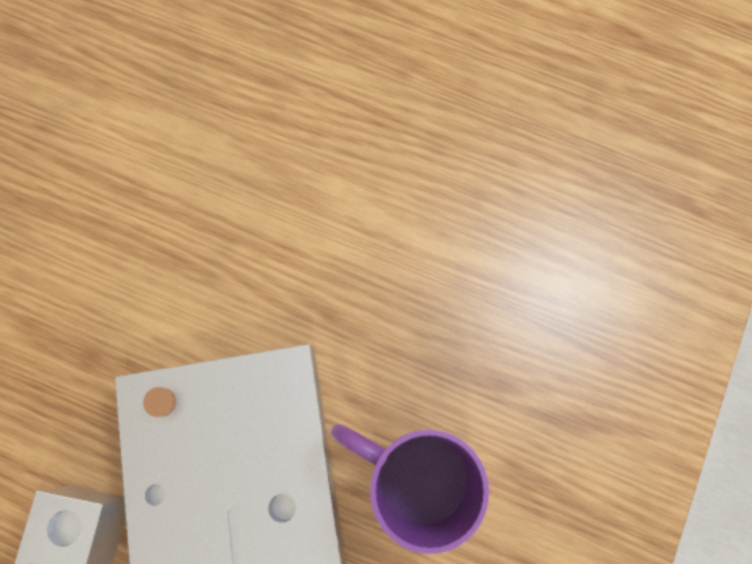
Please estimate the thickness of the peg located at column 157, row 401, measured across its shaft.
~2cm.

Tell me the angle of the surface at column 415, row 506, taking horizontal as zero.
~0 deg.

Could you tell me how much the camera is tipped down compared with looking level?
~78 deg.

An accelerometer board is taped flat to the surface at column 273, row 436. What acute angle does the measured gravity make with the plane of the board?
~90 deg.

